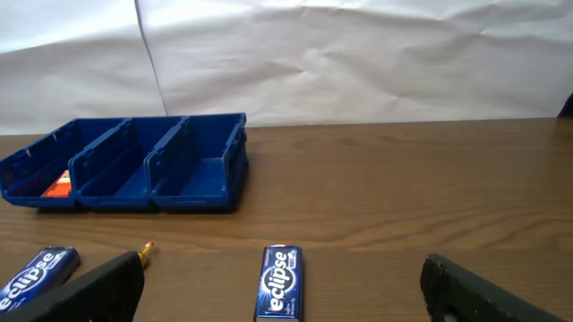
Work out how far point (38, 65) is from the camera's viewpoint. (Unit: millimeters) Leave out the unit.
579
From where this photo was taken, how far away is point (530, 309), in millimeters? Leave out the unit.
63
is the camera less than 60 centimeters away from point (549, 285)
Yes
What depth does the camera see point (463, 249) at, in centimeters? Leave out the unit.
31
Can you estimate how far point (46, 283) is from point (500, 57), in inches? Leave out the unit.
29
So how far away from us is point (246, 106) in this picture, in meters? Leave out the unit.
0.59
